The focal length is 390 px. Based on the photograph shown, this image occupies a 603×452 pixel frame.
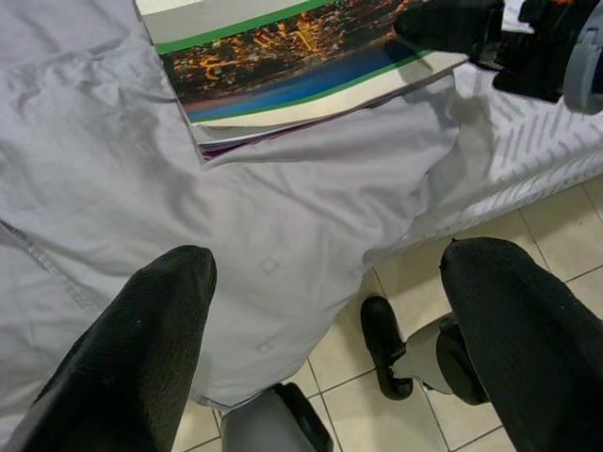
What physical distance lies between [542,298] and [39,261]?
279 mm

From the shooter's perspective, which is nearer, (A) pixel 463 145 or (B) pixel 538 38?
(B) pixel 538 38

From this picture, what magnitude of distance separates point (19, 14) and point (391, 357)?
70.1 centimetres

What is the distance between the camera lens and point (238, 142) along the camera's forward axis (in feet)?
0.82

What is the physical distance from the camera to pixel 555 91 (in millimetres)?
218

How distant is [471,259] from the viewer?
89 mm

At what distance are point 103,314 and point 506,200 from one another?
43.0 cm

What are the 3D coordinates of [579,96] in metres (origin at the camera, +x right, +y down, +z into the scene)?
(0.148, -0.071, 0.203)

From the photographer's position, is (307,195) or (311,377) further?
(311,377)

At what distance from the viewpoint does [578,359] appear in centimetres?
5.7

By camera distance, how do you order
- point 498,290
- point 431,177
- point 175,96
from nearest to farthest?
1. point 498,290
2. point 175,96
3. point 431,177

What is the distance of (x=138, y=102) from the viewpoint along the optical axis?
24.4 cm

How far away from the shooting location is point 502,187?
0.38m

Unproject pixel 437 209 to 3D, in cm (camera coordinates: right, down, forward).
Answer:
(12.2, -1.7, 35.1)

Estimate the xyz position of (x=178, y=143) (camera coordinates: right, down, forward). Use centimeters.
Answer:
(-8.2, -5.4, 24.3)

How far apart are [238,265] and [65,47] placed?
0.21 m

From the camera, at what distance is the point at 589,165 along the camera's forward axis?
0.43 m

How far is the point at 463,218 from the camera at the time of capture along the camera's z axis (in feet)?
1.34

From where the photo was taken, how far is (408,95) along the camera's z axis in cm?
28.3

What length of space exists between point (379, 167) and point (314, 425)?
232mm

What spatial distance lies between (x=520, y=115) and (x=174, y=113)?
0.31 metres

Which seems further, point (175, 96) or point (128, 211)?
point (175, 96)

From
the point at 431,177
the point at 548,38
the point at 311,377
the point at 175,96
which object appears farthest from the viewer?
the point at 311,377
